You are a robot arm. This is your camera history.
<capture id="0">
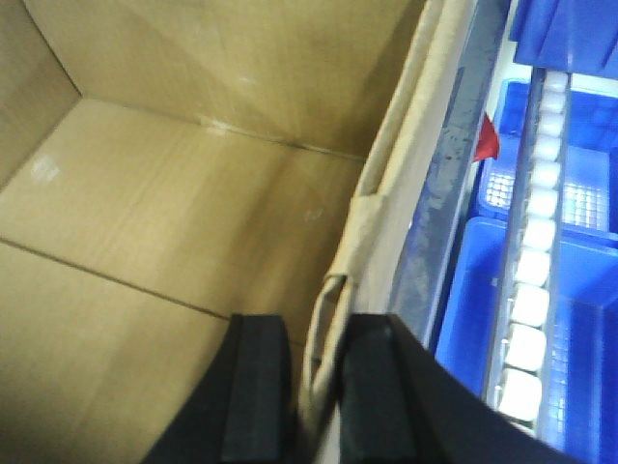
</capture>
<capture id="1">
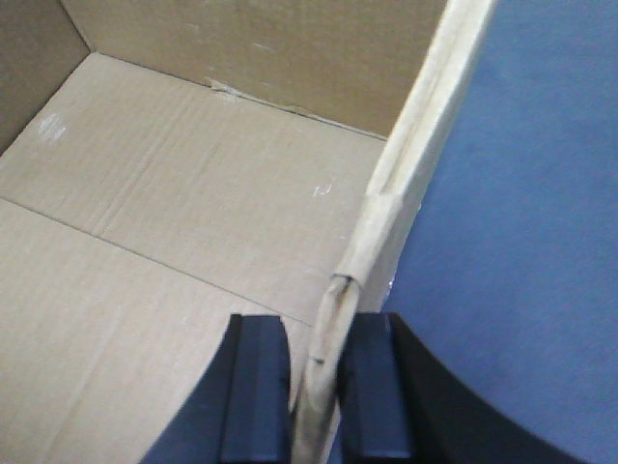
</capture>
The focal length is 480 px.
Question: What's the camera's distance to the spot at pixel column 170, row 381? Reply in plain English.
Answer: Relative to the camera, the spot at pixel column 170, row 381 sits at a depth of 10.9 inches.

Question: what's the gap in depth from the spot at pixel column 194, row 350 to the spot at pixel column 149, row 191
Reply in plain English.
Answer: From the camera, the spot at pixel column 149, row 191 is more distant than the spot at pixel column 194, row 350 by 2.1 inches.

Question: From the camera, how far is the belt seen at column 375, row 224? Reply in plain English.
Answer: From where the picture was taken, the belt seen at column 375, row 224 is about 4.0 inches away.

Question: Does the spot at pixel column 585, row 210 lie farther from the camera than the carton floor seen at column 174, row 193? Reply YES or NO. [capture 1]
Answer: YES

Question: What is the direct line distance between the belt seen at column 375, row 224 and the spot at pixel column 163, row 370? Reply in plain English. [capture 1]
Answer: A straight line from the belt seen at column 375, row 224 to the spot at pixel column 163, row 370 would be 8.7 inches long.

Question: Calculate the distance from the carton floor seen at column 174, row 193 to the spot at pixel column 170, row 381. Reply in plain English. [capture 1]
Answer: Measured point to point, the carton floor seen at column 174, row 193 and the spot at pixel column 170, row 381 are 4.9 inches apart.

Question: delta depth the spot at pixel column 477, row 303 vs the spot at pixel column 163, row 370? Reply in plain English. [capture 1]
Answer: How much farther the spot at pixel column 477, row 303 is than the spot at pixel column 163, row 370 from the camera: 6.2 inches.

